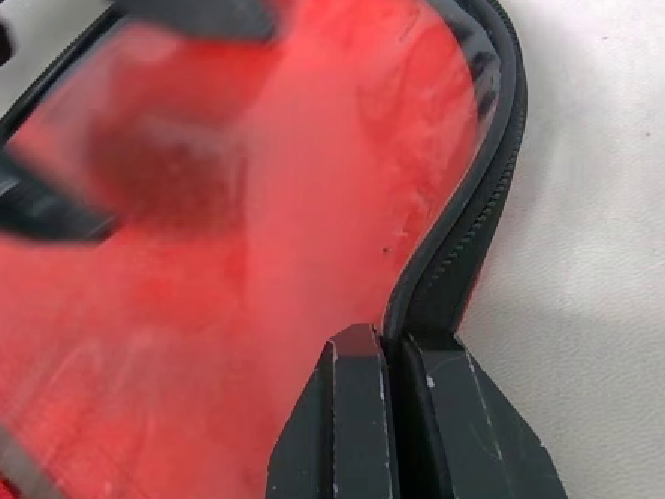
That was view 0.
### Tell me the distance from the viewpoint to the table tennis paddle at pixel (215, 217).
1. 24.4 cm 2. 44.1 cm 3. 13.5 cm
3

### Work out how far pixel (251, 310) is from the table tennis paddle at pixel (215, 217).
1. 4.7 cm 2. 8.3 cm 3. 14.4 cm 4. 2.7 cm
4

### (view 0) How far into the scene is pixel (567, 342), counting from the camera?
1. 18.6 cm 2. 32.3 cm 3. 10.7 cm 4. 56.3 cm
3

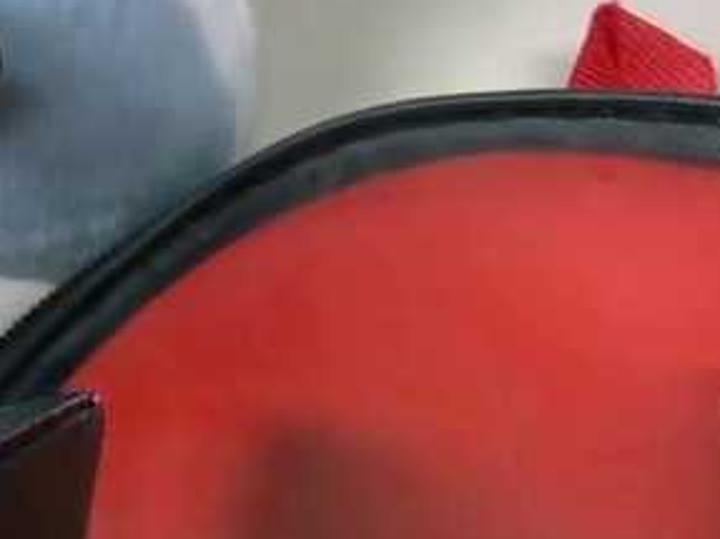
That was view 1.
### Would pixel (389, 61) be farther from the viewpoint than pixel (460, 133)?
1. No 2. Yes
2

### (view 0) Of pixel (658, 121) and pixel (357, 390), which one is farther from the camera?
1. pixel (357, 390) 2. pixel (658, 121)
2

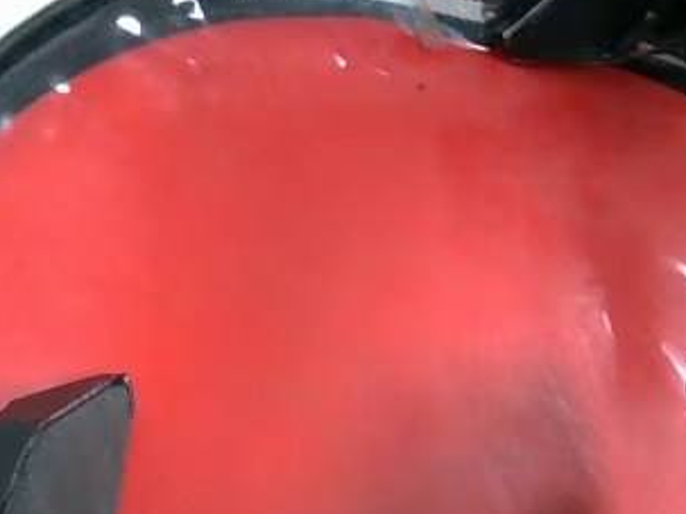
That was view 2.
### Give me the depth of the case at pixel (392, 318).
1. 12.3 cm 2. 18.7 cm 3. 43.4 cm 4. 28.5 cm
1

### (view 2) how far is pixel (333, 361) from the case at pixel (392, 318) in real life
1.1 cm

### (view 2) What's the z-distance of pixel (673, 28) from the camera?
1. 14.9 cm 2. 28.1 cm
1

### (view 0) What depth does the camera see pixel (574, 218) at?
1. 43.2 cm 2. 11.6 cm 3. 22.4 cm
2

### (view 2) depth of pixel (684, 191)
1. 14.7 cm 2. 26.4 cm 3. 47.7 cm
1

